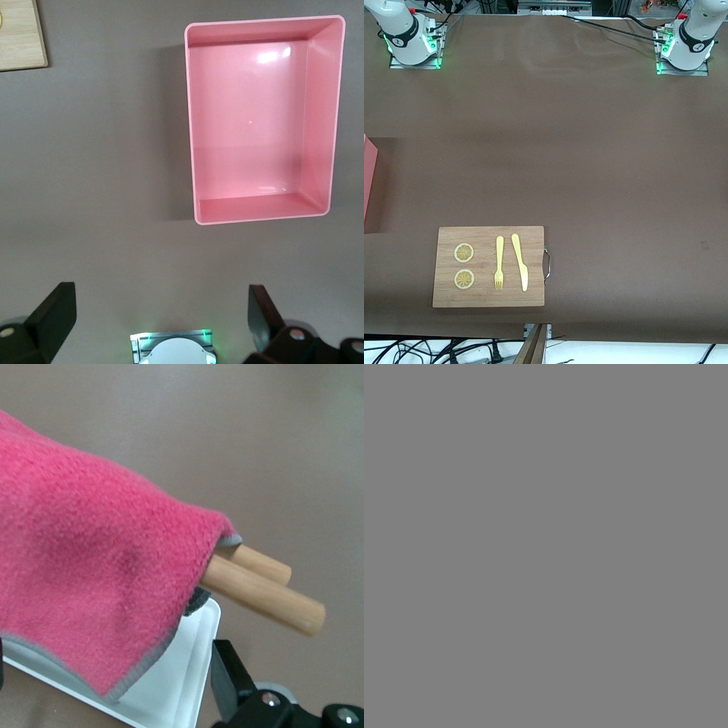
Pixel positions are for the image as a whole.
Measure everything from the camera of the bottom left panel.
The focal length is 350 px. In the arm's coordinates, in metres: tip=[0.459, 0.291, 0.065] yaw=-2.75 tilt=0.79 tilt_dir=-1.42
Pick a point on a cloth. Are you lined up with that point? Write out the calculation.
Cloth: pixel (64, 546)
Going straight down, the gripper lands at: (108, 646)
Gap right in the image ≈ -0.026 m
Gap up in the image ≈ 0.023 m
Image right, in the arm's axes = (cos(yaw), sin(yaw)) = (cos(-2.75), sin(-2.75)) = (-0.924, -0.382)
Image up, in the arm's axes = (-sin(yaw), cos(yaw)) = (0.382, -0.924)
Move = gap right * image right + gap up * image up = -0.026 * (-0.924, -0.382) + 0.023 * (0.382, -0.924) = (0.033, -0.011) m
New position = tip + move = (0.459, 0.291) + (0.033, -0.011) = (0.492, 0.280) m
Distance to move = sqrt(0.033^2 + (-0.011)^2) = 0.035 m
Lined up (within 0.02 m)? 0.035 >= 0.02, so no
